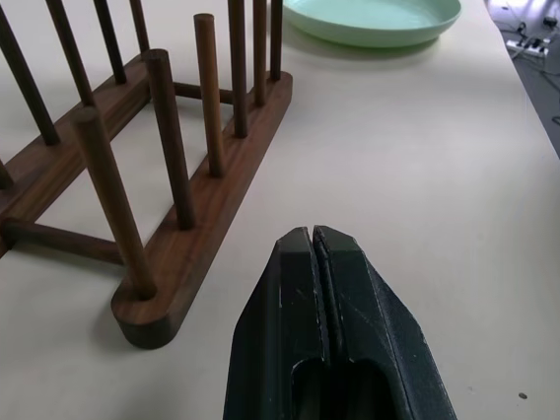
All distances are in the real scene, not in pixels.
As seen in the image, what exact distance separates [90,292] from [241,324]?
13.0 centimetres

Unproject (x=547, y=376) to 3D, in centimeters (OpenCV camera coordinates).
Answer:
(10.4, 6.5, 15.1)

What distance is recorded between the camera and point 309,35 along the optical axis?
1.242 ft

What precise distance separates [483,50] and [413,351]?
39.7cm

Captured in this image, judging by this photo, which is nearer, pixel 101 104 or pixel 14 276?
pixel 14 276

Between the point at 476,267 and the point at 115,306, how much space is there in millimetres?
163

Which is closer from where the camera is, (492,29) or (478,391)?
(478,391)

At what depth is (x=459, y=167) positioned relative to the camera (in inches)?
9.62

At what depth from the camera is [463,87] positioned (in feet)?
1.050

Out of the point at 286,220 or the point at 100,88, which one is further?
the point at 100,88

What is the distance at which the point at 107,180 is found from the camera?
117 millimetres

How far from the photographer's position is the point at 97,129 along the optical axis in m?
0.107

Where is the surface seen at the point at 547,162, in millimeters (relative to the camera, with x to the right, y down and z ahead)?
(176, -32, 254)

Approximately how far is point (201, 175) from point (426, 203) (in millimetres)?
125

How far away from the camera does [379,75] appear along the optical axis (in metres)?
0.326

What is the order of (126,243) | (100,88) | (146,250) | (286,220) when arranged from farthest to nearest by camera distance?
(100,88)
(286,220)
(146,250)
(126,243)

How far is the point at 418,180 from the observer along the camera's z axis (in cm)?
23.3

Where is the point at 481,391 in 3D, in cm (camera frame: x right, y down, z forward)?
(7.6, 6.9, 14.6)

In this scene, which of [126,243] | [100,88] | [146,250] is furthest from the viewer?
[100,88]

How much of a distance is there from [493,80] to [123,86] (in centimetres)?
30.0

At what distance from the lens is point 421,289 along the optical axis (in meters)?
0.178

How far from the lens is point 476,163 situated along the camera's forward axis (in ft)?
0.814
